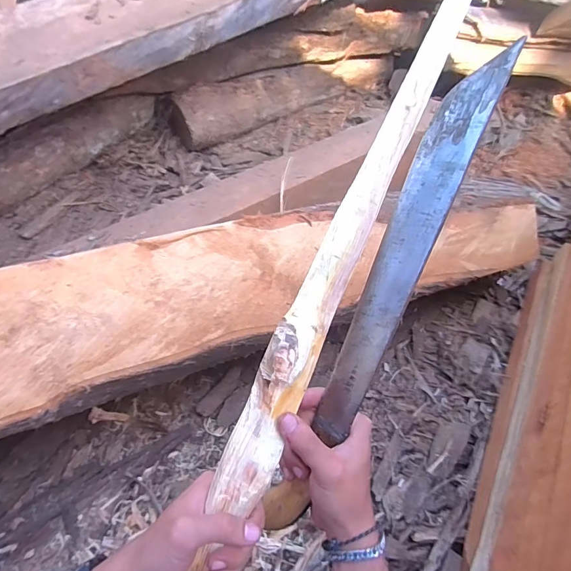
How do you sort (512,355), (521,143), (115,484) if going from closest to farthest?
(115,484), (512,355), (521,143)

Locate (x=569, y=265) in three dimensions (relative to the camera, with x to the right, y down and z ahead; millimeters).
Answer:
(710, -47, 1072)

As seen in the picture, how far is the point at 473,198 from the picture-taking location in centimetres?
112.6

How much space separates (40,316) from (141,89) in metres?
1.041

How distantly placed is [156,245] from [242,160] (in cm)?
85.0

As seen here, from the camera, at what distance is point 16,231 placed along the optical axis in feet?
3.947

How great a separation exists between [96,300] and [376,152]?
0.580m

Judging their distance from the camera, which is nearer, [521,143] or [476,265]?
[476,265]

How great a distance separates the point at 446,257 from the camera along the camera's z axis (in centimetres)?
107.2

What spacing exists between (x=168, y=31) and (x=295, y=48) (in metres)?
0.649

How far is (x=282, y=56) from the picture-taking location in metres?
1.598

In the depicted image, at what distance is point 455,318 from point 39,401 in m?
1.064

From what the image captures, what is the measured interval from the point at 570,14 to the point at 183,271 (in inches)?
64.62

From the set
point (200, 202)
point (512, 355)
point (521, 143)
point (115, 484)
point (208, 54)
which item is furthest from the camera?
point (521, 143)

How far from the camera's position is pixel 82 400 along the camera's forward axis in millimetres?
704

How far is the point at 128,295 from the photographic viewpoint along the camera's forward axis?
74.2cm

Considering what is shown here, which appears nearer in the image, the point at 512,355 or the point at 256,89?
the point at 512,355

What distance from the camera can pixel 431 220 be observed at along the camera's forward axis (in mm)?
308

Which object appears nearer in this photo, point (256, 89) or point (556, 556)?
point (556, 556)

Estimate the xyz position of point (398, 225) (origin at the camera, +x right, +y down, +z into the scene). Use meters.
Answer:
(0.088, -0.047, 0.328)

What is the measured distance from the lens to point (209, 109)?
1468mm

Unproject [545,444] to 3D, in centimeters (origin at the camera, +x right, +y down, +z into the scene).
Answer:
(44.4, 27.4, 71.6)

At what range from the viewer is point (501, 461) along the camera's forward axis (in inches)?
32.39
